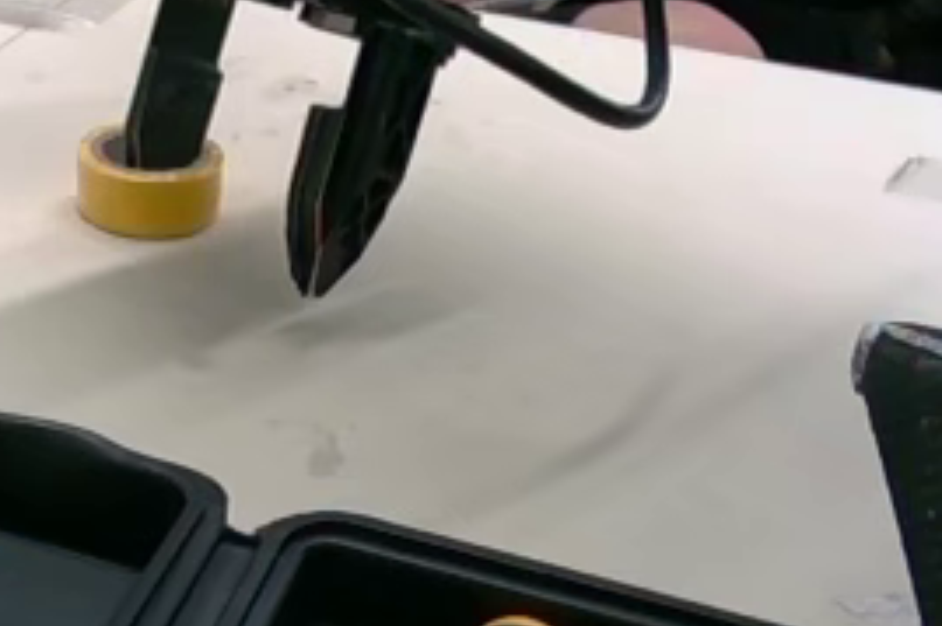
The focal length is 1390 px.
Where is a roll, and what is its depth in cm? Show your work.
Position in the image: (141, 183)
Endpoints: (78, 176), (219, 198)
Span in pixels = sqrt((219 - 78)^2 + (198 - 176)^2) = 143 px
True span: about 4.8 cm
Distance from the camera = focal length * true span / span in pixels = 1390 * 4.8 / 143 = 46.7 cm
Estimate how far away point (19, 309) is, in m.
0.421
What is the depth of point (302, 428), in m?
0.378
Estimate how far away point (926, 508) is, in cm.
9.2
